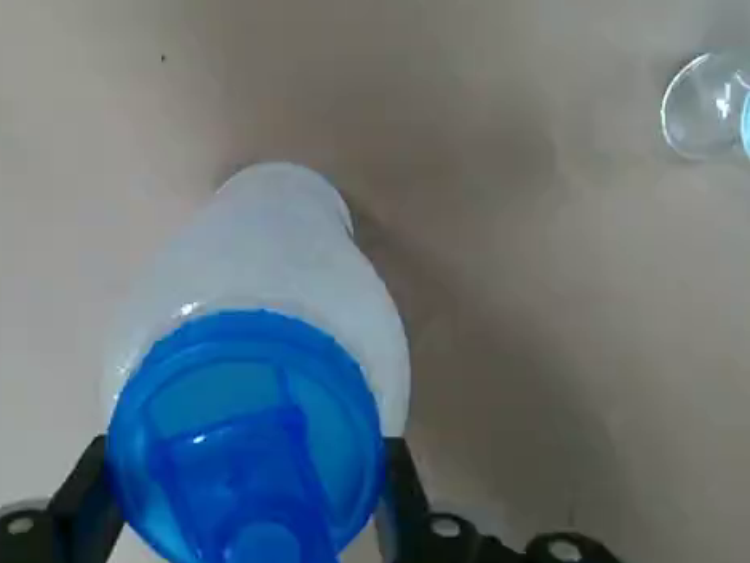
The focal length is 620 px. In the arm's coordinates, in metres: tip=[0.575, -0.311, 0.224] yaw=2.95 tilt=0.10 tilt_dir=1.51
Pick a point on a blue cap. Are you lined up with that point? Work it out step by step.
Blue cap: pixel (242, 453)
Where the gripper would land: (253, 461)
Offset right in the image ≈ 0.000 m
Offset up in the image ≈ 0.018 m
Image right, in the arm's axes = (cos(yaw), sin(yaw)) = (cos(2.95), sin(2.95)) = (-0.982, 0.190)
Image up, in the arm's axes = (-sin(yaw), cos(yaw)) = (-0.190, -0.982)
Move = offset right × image right + offset up × image up = 0.000 × (-0.982, 0.190) + 0.018 × (-0.190, -0.982) = (-0.003, -0.018) m
New position = tip + move = (0.575, -0.311) + (-0.003, -0.018) = (0.572, -0.329) m
Distance to move = √((-0.003)² + (-0.018)²) = 0.018 m
Lined up (within 0.02 m)? 0.018 < 0.02, so yes
